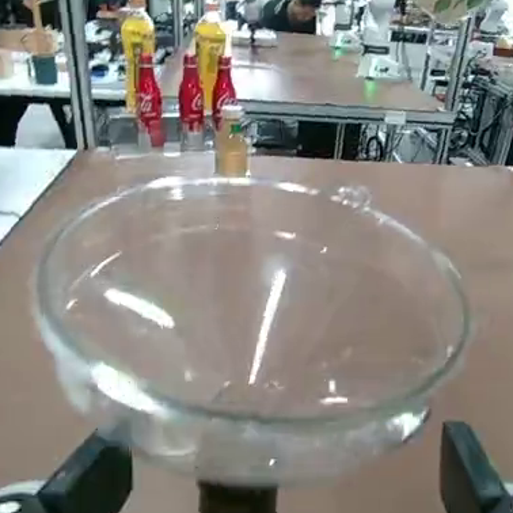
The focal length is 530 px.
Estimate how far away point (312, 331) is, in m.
0.172
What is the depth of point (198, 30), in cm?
103.7
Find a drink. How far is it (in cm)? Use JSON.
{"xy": [189, 87], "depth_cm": 107.8}
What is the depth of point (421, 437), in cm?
58.3
